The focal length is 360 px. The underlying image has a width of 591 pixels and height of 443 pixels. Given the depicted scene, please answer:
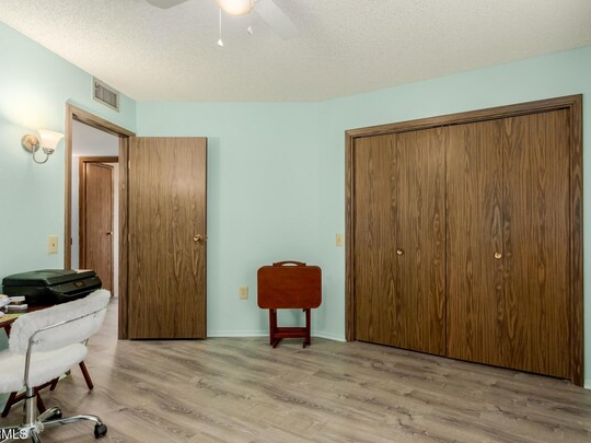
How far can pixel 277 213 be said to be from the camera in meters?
3.45

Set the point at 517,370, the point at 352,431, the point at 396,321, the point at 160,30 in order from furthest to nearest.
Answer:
the point at 396,321 > the point at 517,370 > the point at 160,30 > the point at 352,431

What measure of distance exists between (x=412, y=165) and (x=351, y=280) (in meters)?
1.13

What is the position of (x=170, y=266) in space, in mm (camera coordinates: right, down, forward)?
(-1143, 410, 3311)

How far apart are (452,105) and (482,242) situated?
3.56 ft

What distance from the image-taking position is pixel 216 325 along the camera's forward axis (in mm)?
3441

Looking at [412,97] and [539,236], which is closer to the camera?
[539,236]

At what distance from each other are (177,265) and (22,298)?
136 cm

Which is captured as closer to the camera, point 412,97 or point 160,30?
point 160,30

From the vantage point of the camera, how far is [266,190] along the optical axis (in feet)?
11.3

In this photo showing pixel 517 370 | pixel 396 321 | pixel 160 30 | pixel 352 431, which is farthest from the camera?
pixel 396 321

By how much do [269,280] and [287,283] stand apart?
15 cm

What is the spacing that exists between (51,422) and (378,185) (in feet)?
8.81

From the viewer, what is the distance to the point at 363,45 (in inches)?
93.2

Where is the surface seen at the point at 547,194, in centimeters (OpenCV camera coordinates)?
(173, -19, 246)

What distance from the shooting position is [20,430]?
1618 millimetres

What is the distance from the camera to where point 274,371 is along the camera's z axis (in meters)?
2.61

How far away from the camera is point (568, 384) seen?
7.79 ft

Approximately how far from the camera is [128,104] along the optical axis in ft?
10.9

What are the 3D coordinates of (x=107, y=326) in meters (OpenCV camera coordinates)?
(-1.97, 1.10, 3.82)

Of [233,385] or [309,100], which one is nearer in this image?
[233,385]

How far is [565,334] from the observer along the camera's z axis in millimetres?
2407

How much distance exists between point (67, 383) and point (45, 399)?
9.2 inches
